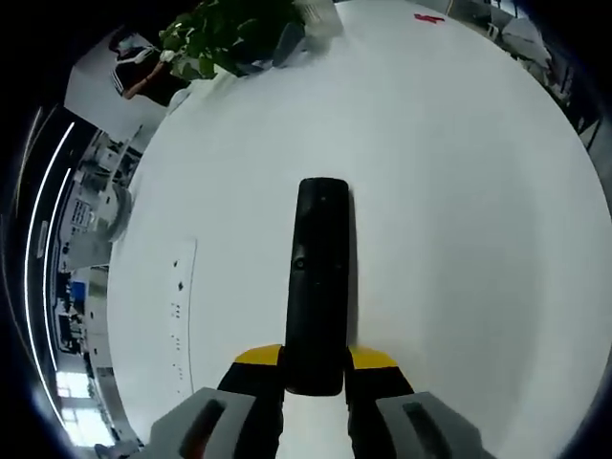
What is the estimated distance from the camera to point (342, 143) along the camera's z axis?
0.574 ft

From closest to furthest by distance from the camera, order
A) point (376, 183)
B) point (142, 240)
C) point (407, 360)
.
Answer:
point (407, 360) < point (376, 183) < point (142, 240)

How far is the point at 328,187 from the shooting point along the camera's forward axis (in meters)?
0.14

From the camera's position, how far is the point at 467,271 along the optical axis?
0.11 m

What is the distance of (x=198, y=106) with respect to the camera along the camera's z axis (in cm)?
37.6

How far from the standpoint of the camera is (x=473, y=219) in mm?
119

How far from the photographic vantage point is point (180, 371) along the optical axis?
0.615 ft

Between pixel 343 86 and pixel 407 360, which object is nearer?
pixel 407 360

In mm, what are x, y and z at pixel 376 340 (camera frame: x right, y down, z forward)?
(42, 67, 127)

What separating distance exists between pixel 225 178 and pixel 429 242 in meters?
0.23

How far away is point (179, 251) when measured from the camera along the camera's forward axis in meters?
0.23

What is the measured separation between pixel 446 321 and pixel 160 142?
0.76m

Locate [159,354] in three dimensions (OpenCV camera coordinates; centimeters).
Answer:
(-25.0, 17.3, 21.2)

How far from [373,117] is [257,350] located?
8.71 inches

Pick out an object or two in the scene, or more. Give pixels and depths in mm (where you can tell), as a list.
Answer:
- remote control (318, 286): 121 mm
- potted plant (225, 34)
- white table (460, 192): 127 mm

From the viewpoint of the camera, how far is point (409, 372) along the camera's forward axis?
0.11 meters

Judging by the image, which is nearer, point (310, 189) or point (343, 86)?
point (310, 189)

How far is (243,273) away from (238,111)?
0.904 ft
